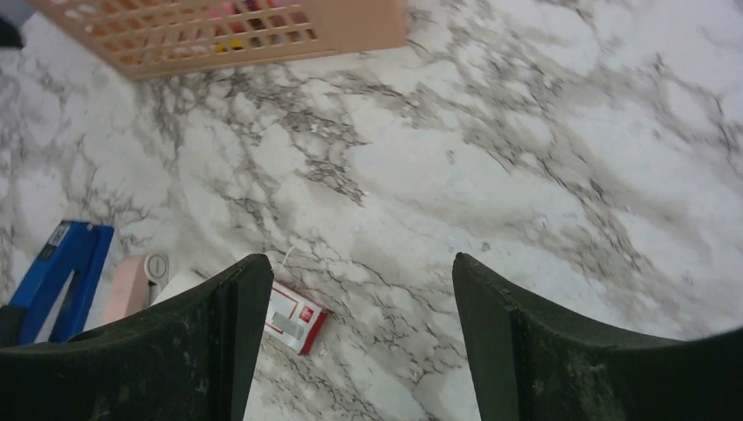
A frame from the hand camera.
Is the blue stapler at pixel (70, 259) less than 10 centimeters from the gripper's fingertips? No.
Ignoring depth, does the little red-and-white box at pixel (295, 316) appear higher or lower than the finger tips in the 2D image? Lower.
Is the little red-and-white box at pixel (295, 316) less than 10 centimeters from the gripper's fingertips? No.
